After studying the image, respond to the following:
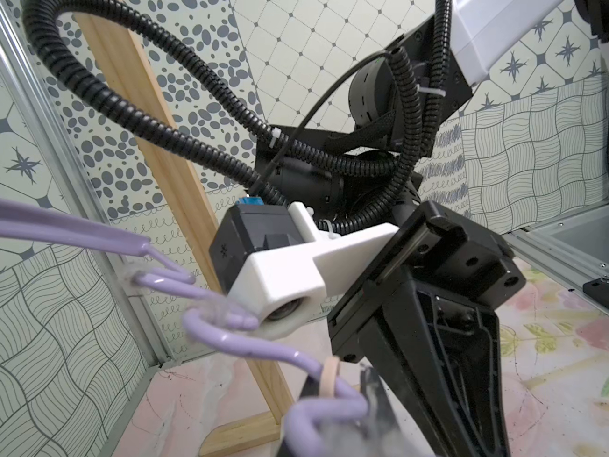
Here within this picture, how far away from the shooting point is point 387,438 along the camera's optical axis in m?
0.069

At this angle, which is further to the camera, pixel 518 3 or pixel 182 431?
pixel 182 431

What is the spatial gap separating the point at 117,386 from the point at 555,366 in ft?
2.153

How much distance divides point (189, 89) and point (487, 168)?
1.871ft

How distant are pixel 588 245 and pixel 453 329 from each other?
581 mm

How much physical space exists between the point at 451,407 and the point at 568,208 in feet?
2.405

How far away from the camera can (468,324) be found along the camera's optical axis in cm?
15.5

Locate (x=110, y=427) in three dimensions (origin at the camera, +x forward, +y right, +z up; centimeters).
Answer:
(54.2, -29.3, -28.6)

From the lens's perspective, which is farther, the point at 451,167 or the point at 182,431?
the point at 451,167

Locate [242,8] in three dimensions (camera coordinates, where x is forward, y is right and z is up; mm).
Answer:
(498, -97, 328)

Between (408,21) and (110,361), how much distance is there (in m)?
0.734

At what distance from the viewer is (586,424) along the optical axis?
296mm

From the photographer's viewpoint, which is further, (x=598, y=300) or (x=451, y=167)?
(x=451, y=167)

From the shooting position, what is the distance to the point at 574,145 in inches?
22.97

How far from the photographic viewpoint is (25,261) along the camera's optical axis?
18.71 inches

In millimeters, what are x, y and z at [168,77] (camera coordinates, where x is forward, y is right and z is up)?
(532, -217, 233)

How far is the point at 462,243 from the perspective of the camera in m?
0.144

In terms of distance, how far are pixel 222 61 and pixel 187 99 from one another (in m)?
0.084

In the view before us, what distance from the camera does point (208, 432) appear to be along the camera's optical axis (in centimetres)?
45.5

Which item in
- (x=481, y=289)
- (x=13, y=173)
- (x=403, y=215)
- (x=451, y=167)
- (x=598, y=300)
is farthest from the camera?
(x=451, y=167)

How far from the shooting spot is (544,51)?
1.724 ft

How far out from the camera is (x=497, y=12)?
7.92 inches

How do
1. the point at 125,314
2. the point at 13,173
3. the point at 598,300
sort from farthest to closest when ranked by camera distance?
the point at 125,314 → the point at 13,173 → the point at 598,300
